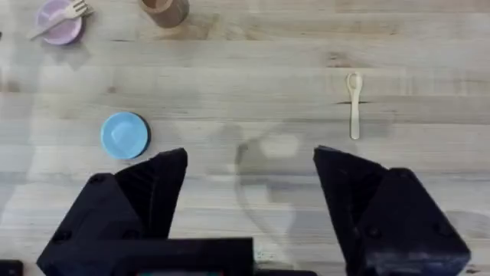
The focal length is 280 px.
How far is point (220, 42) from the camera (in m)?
0.472
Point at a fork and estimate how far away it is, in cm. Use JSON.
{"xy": [73, 11], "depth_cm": 47.1}
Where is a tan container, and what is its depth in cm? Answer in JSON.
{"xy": [167, 11], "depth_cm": 42.6}
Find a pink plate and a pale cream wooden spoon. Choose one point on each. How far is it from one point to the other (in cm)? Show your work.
Pink plate: at (63, 34), depth ≈ 47.7 cm
Pale cream wooden spoon: at (354, 85), depth ≈ 46.1 cm
Gap in the image plane ≈ 49.8 cm
Depth gap = 47.7 - 46.1 = 1.6 cm
Distance = √(gap in the image plane² + depth gap²) = √(49.8² + 1.6²) = 49.8 cm
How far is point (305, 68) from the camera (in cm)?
46.6
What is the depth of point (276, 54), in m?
0.468
